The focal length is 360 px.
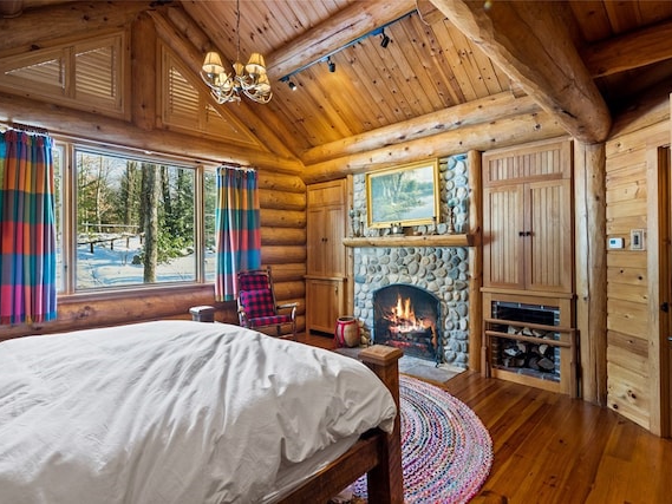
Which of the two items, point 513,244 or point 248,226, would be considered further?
point 248,226

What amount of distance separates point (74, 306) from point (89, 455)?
3.17 meters

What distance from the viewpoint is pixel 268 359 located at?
1585 millimetres

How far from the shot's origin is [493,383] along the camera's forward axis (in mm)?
3512

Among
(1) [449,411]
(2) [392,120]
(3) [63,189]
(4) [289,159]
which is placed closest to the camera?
(1) [449,411]

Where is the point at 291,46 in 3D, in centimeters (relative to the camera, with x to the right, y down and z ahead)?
(-50, -229, 402)

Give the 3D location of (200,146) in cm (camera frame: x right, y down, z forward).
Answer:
(-165, -127, 437)

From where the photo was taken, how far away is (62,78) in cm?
344

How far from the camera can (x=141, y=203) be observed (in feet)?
13.2

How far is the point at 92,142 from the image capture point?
360 centimetres

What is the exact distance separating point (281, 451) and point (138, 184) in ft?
12.4

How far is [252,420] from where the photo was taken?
45.0 inches

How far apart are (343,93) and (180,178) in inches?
87.1

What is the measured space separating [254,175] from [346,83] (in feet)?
5.39

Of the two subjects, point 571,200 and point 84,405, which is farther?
point 571,200

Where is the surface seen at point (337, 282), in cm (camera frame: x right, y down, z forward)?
(2, 44, 515)

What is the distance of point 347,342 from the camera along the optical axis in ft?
15.4

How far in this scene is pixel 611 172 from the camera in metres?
2.95

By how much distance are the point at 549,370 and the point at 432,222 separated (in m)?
1.85

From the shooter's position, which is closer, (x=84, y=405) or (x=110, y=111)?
(x=84, y=405)

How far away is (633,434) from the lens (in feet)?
8.25

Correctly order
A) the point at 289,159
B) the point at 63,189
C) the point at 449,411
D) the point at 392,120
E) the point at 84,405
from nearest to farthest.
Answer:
the point at 84,405 → the point at 449,411 → the point at 63,189 → the point at 392,120 → the point at 289,159

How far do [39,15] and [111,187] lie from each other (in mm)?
1588
